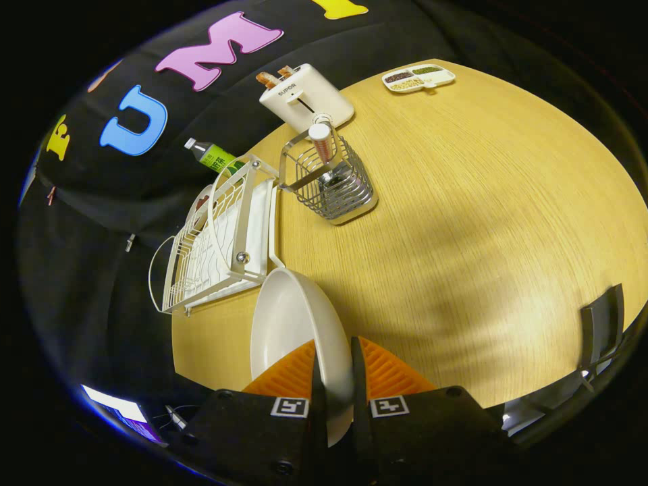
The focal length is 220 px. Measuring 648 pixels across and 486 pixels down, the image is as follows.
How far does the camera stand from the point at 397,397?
0.197ft

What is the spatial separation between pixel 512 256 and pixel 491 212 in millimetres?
51

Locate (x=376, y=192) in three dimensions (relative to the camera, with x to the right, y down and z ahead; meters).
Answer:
(0.061, -0.070, 0.252)

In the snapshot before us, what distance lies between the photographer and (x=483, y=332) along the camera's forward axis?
0.125 meters

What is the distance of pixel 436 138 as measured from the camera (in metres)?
0.231

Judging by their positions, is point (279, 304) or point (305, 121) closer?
point (279, 304)

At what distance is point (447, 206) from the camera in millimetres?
189

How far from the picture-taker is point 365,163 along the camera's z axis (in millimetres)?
287

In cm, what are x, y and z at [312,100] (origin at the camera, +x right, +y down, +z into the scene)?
(-2.4, -27.4, 29.9)

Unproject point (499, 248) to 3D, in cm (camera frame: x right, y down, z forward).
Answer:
(14.6, 0.3, 14.3)

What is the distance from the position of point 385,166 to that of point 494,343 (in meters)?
0.257

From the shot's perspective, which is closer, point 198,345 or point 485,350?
point 485,350

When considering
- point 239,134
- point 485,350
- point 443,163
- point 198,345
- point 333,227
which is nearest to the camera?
point 485,350

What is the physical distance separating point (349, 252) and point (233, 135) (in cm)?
68.7

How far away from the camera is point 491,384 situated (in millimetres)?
98

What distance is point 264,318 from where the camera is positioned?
240 millimetres

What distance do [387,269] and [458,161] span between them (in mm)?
162

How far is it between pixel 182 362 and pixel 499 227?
780 mm

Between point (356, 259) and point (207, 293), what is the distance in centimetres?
24.5

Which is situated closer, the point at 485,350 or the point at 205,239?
the point at 485,350

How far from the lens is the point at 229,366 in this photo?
0.312 m

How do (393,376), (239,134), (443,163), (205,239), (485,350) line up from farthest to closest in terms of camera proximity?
(239,134), (205,239), (443,163), (485,350), (393,376)

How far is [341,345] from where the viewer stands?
0.109 metres
